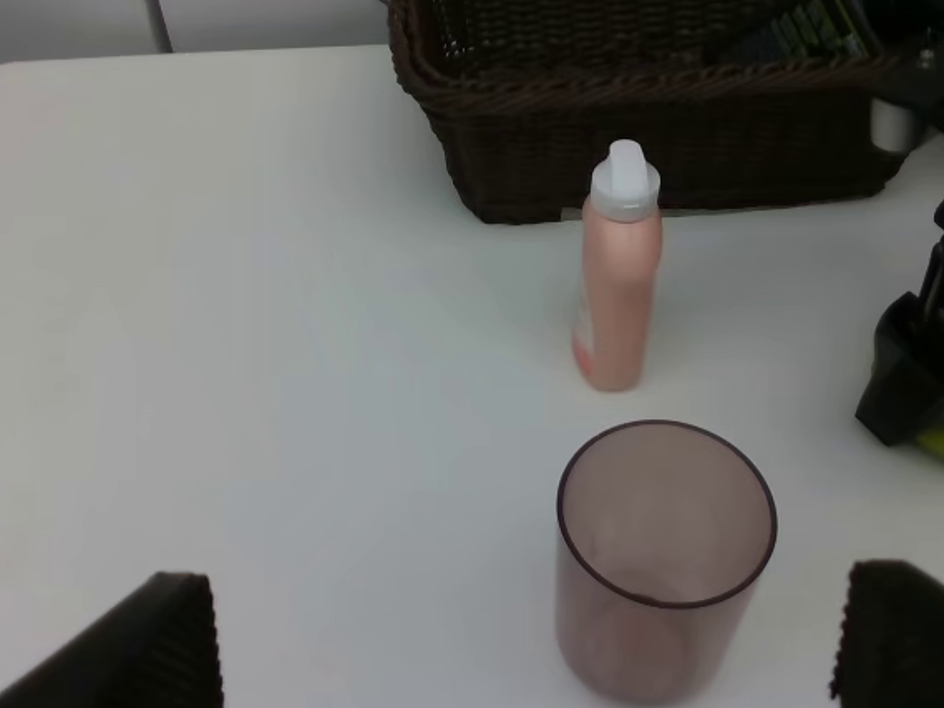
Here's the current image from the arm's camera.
TCP approach distance the pink bottle seen at [622, 282]: 295 mm
fingertips to the cup along approach axis: 222 mm
pre-approach gripper alignment for the dark grey bottle seen at [798, 25]: right 147 mm / up 29 mm
